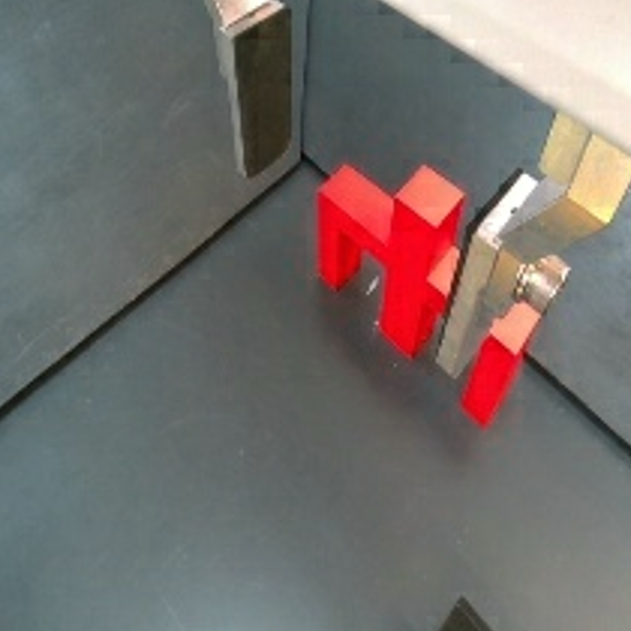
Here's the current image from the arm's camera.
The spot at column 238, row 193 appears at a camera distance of 16.1 inches.
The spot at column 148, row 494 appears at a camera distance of 11.8 inches.
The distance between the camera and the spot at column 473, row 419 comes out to 12.6 inches.
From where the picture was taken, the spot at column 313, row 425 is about 12.6 inches away.
